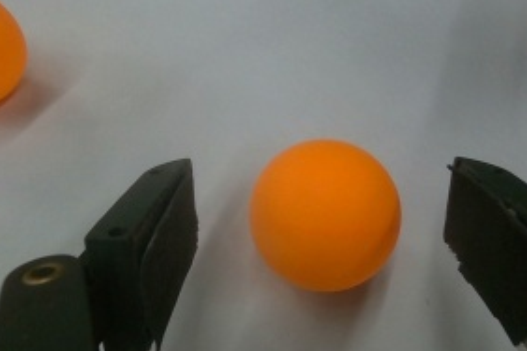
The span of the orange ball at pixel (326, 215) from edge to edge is 0.04 metres.
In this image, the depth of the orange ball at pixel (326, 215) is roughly 0.09 metres.
